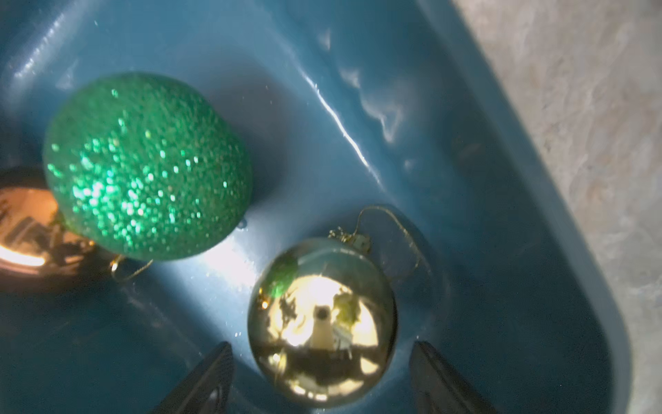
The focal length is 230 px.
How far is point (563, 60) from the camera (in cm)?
10.9
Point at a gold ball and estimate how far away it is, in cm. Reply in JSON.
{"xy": [322, 316], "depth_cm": 8.0}
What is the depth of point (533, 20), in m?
0.106
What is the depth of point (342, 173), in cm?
11.5
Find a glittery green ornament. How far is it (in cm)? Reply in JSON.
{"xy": [148, 163], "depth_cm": 6.5}
